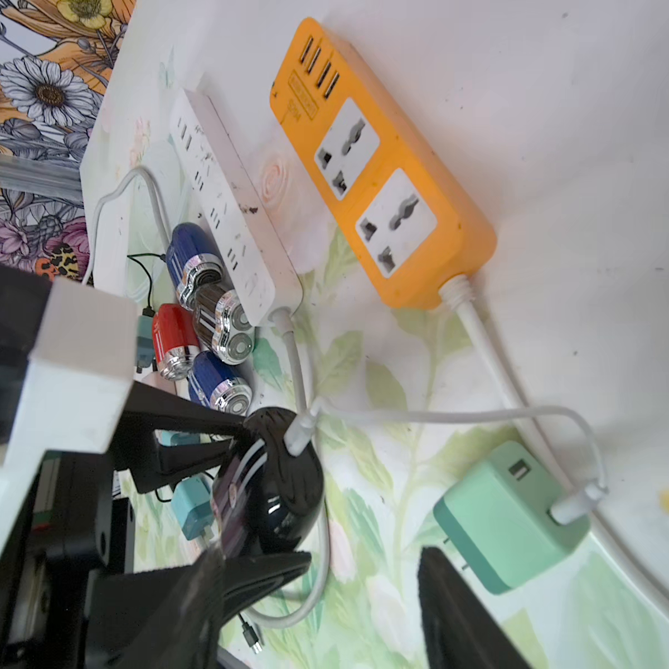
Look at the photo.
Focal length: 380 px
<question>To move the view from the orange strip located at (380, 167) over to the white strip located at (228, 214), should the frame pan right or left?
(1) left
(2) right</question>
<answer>1</answer>
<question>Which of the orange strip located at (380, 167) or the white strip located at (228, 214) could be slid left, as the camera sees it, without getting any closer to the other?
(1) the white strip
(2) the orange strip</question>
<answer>1</answer>
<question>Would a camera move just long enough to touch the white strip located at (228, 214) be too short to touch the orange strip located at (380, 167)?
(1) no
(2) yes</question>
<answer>1</answer>
